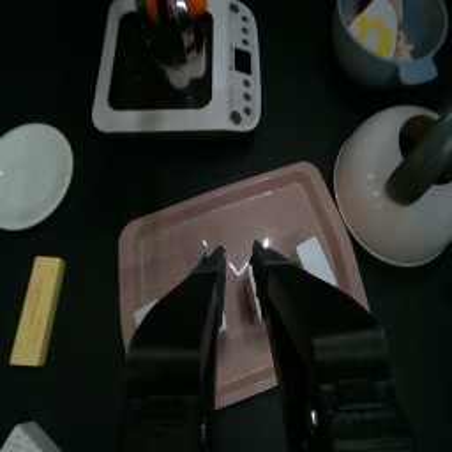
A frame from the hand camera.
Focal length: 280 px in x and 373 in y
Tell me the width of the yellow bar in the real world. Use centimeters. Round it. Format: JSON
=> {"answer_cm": 3}
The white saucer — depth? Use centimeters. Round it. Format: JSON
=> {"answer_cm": 33}
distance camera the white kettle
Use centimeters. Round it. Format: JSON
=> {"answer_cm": 24}
